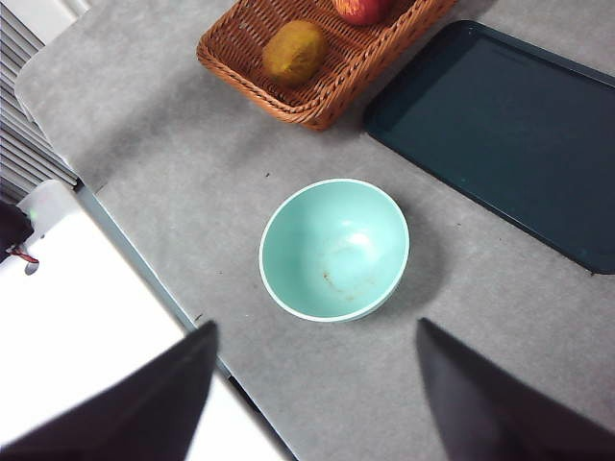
side offset the dark tray at (504, 119): Right by 17.2 cm.
the bowl at (333, 252) sideways distance from gripper: Right by 1.7 cm.
end effector to the dark tray at (504, 119) axial: 30.1 cm.
